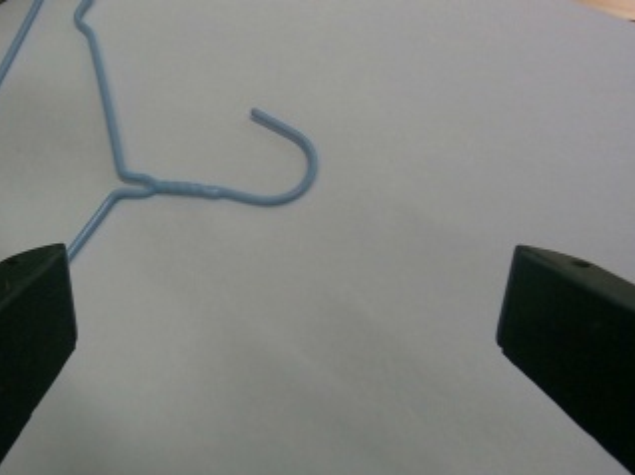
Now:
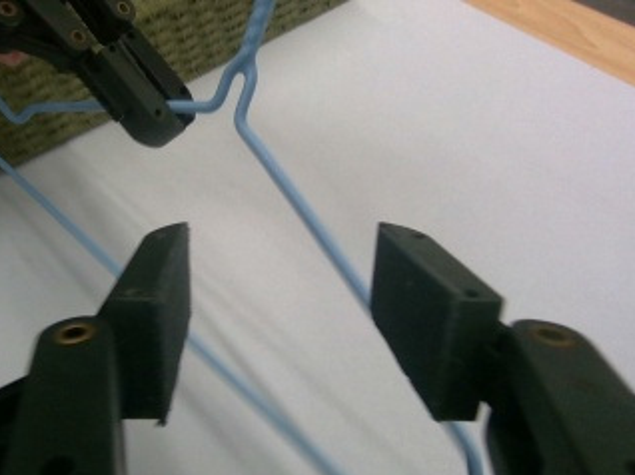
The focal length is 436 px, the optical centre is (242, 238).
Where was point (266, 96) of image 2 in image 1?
[57, 33]
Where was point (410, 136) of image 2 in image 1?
[236, 51]
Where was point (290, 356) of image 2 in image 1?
[113, 355]
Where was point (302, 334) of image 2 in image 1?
[127, 322]
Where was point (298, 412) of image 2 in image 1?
[131, 430]
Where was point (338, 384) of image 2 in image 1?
[181, 377]
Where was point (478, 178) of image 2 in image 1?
[320, 85]
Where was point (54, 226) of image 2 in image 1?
out of view
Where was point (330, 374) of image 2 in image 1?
[169, 366]
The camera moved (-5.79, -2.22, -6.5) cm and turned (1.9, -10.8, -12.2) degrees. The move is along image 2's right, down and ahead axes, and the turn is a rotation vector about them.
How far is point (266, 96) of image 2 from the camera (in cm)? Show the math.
Same point in image 1: (57, 33)
Lens distortion: small
With the camera's turn undone = (57, 33) rotated by (-1.9, 10.8, 12.2) degrees = (191, 36)
Shift in x = 191 - 266 = -75 px
Pixels from centre = 191 - 242 = -51 px
Depth = (focal length · move right - pixels from centre · move ahead) / shift = (436 · (-5.79) - (-51) · (-6.5)) / (-75) = (-2524.44 - 331.5) / (-75) = -2855.94 / (-75) = 38.1 cm
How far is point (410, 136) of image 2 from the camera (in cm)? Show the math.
Same point in image 1: (236, 51)
Lens distortion: small
With the camera's turn undone = (236, 51) rotated by (-1.9, 10.8, 12.2) degrees = (357, 75)
Shift in y = 75 - 136 = -61 px
Pixels from centre = 75 - 238 = -163 px
Depth = (focal length · move down - pixels from centre · move ahead) / shift = (436 · (-2.22) - (-163) · (-6.5)) / (-61) = (-967.92 - 1059.5) / (-61) = -2027.42 / (-61) = 33.2 cm
